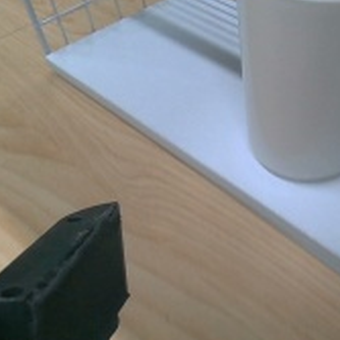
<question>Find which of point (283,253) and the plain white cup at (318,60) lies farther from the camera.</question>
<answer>Point (283,253).</answer>
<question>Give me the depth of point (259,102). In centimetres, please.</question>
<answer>20.9 centimeters.</answer>
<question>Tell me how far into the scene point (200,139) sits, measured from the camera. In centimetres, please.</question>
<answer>26.5 centimeters.</answer>
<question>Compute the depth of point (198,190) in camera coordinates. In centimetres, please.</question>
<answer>25.9 centimeters.</answer>
